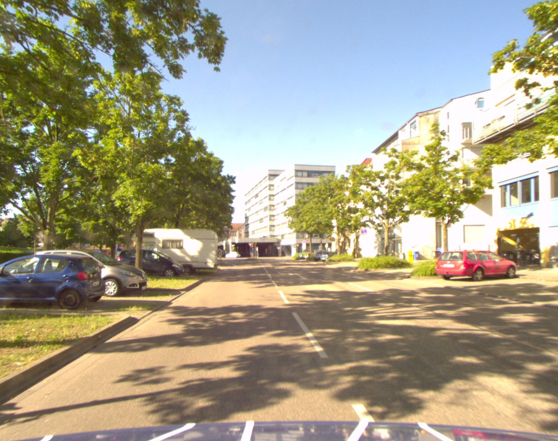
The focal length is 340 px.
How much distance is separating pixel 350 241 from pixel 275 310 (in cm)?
5515

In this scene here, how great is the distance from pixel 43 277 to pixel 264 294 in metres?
7.30

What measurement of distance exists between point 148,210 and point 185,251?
8722 mm

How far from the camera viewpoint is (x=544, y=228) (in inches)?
859

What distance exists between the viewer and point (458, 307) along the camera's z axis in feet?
32.9

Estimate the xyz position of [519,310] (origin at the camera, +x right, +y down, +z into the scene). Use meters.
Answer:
(6.52, 2.51, 9.63)

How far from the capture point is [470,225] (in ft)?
130

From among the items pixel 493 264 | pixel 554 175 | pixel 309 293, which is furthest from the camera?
pixel 554 175

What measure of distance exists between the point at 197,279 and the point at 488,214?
3534 centimetres

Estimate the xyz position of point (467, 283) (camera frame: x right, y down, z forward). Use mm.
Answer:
(8626, 2995, 16222)

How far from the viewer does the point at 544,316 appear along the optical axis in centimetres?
880

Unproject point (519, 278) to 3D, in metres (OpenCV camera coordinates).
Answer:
(11.56, 2.92, 17.27)

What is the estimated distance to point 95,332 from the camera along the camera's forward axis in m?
6.26

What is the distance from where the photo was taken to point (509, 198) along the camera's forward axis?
25120mm

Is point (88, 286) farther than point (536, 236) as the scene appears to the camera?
No

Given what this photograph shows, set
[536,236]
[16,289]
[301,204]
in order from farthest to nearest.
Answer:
[301,204]
[536,236]
[16,289]

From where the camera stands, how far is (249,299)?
447 inches

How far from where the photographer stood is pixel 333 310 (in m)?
9.21

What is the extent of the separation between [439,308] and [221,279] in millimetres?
12270

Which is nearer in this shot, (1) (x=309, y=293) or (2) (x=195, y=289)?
(1) (x=309, y=293)

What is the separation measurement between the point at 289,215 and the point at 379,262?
39566mm

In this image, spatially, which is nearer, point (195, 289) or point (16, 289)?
point (16, 289)

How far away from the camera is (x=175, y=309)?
957 centimetres
